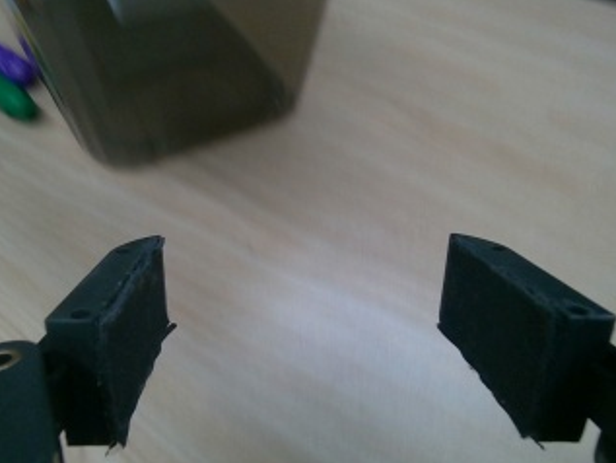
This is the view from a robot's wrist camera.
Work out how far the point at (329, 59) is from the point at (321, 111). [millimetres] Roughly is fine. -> 57 millimeters
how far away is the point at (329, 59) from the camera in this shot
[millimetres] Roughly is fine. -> 288 millimeters
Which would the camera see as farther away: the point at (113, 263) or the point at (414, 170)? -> the point at (414, 170)
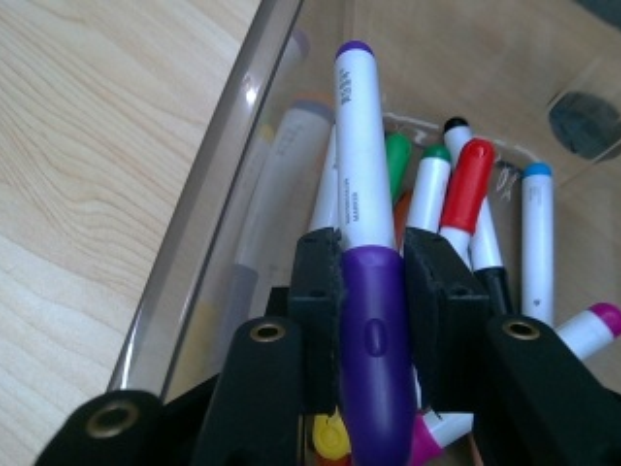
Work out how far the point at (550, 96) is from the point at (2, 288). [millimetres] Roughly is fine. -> 324 millimeters
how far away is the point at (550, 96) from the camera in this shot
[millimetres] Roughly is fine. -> 257 millimeters
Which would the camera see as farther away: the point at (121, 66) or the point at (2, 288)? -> the point at (121, 66)
